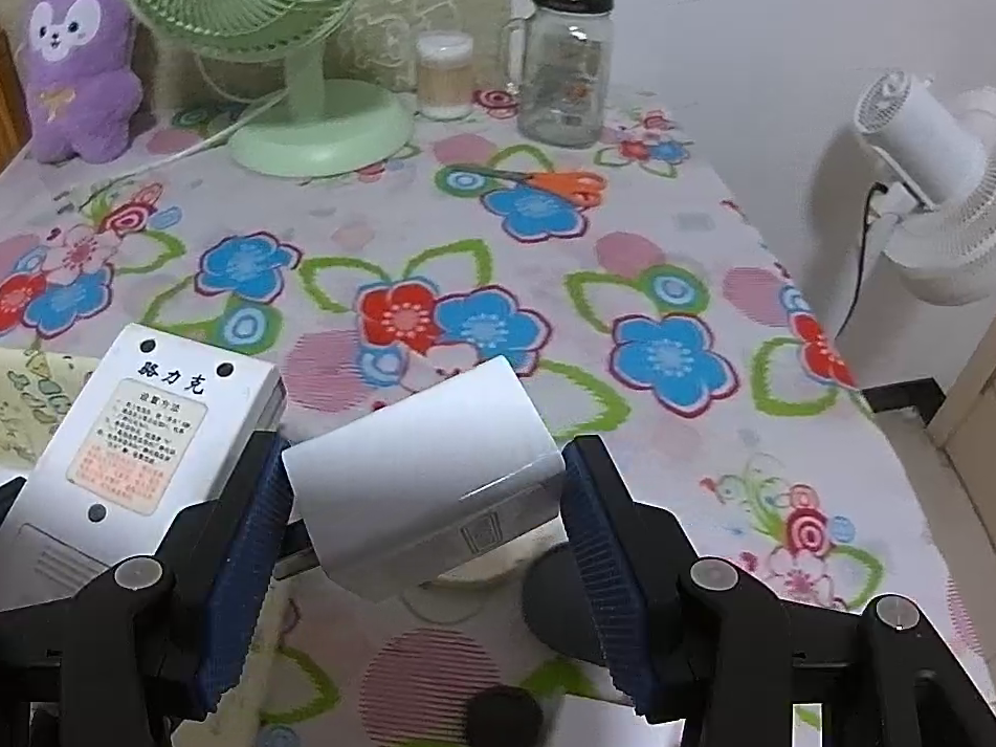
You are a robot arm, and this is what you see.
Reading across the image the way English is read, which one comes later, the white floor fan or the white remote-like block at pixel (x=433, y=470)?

The white floor fan.

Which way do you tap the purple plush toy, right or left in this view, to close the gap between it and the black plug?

Right.

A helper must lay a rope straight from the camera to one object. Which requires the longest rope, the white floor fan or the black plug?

The white floor fan.

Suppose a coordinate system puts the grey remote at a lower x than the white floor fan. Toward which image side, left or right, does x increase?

Right.

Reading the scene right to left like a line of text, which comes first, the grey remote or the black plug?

The black plug.

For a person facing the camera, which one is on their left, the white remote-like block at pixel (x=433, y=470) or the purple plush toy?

The white remote-like block.

